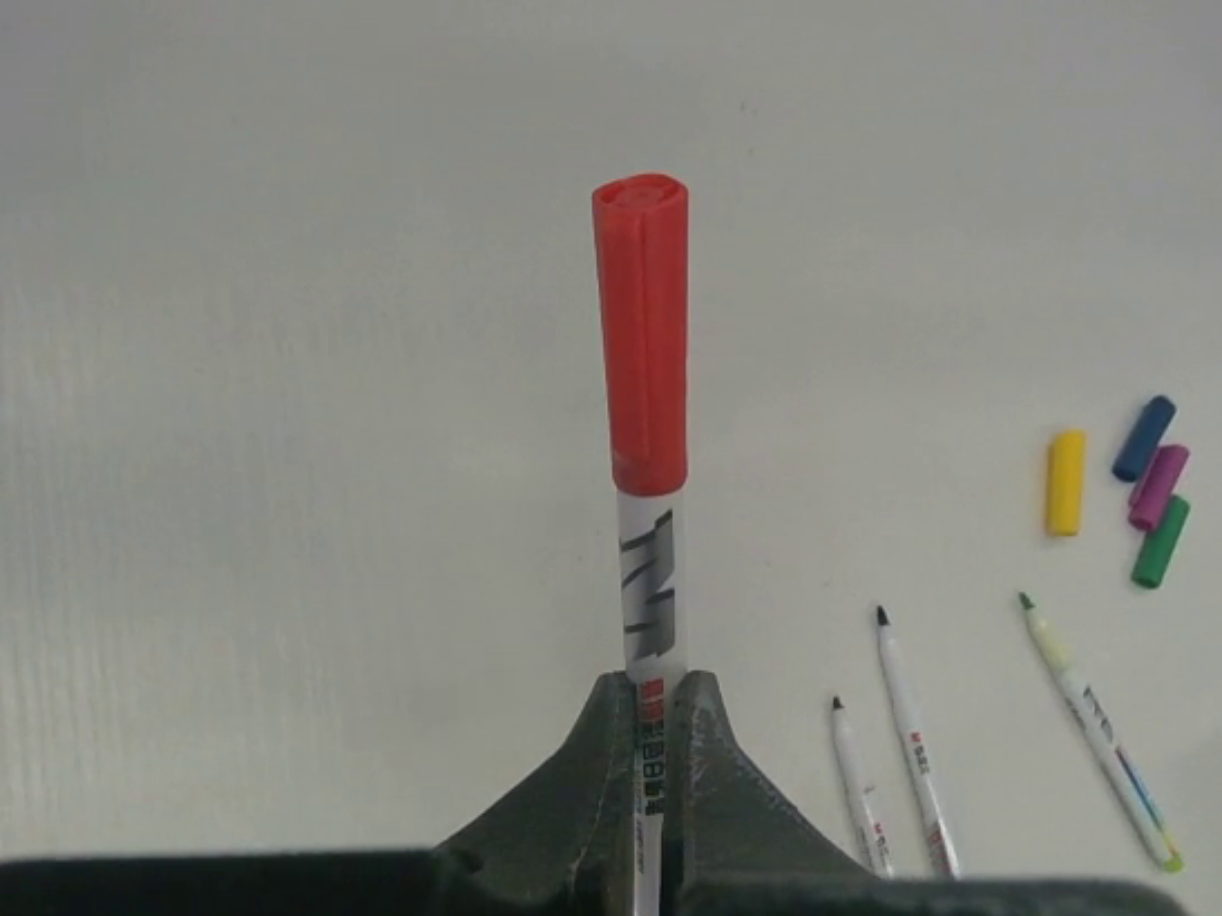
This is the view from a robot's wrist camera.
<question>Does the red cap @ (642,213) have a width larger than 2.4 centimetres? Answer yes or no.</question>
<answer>no</answer>
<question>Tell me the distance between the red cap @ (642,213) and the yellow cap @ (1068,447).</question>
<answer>approximately 28.4 centimetres</answer>
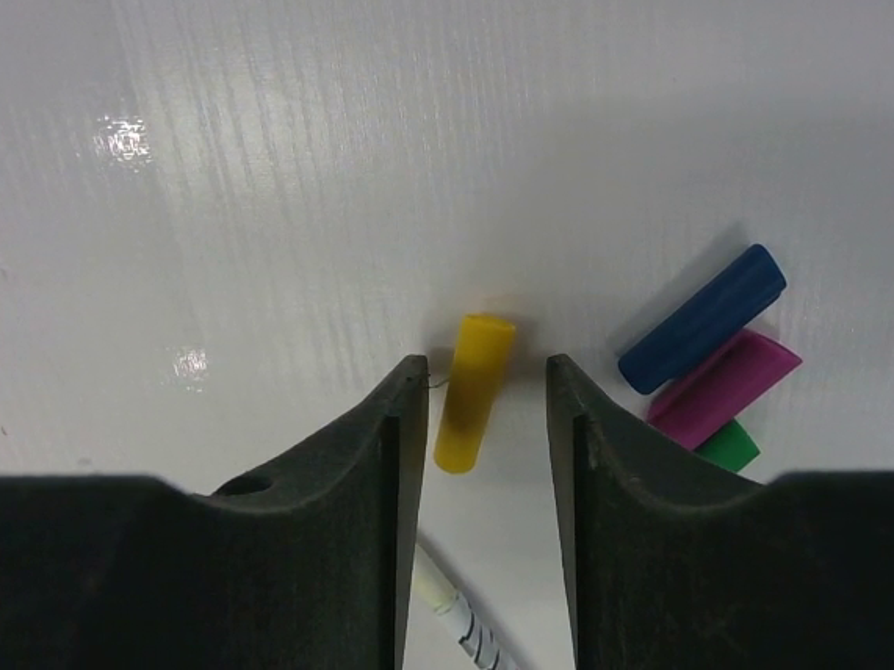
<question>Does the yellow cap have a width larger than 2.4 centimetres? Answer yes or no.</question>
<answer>no</answer>
